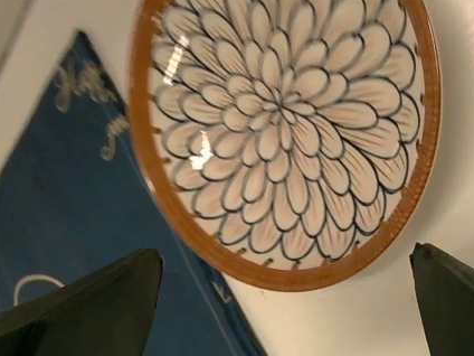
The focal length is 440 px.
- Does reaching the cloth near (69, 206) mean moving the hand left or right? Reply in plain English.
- Relative to the end effector, the cloth falls on the left.
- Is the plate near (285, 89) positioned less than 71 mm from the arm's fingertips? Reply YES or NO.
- NO
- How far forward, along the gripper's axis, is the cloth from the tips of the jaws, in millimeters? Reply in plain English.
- The axial distance from the jaws to the cloth is 184 mm.
